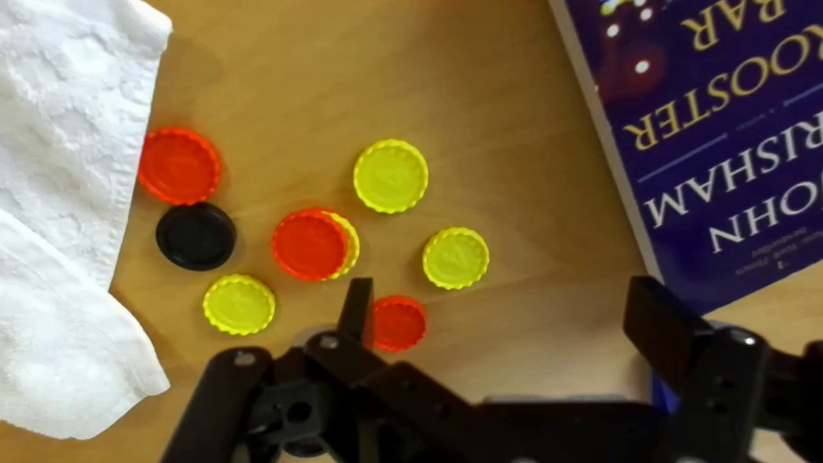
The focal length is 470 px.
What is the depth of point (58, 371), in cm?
21.4
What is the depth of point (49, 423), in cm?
22.0
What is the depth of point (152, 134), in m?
0.180
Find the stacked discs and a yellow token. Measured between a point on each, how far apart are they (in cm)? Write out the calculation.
Stacked discs: at (308, 244), depth: about 20.1 cm
Yellow token: at (351, 247), depth: about 20.8 cm
Difference across the image: about 1.8 cm
Depth difference = 20.8 - 20.1 = 0.7 cm
Distance = sqrt(difference across the image^2 + depth difference^2) = sqrt(1.8^2 + 0.7^2) = 1.9 cm
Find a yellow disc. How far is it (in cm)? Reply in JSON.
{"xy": [390, 175], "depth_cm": 20.0}
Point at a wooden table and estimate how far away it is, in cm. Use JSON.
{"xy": [514, 115], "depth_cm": 19.7}
